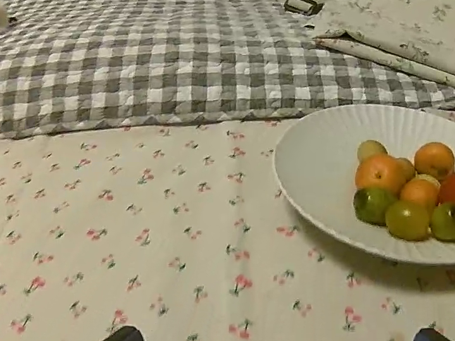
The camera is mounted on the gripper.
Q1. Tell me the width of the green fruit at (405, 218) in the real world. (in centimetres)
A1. 3.2 centimetres.

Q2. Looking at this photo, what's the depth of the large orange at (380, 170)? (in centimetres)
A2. 36.6 centimetres.

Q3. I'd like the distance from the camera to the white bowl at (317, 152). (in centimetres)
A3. 40.4 centimetres.

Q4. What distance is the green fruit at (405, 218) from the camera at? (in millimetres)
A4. 326 millimetres.

